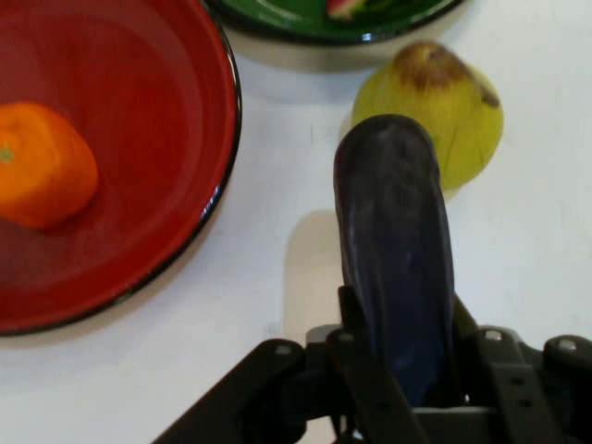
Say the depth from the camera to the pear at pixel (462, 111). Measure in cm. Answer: 26.8 cm
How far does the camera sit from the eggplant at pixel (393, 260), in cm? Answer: 16.0 cm
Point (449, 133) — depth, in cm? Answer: 26.9 cm
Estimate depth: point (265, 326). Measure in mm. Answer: 311 mm
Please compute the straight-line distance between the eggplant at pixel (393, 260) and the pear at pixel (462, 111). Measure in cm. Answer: 13.5 cm
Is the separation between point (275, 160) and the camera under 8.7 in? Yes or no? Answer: no
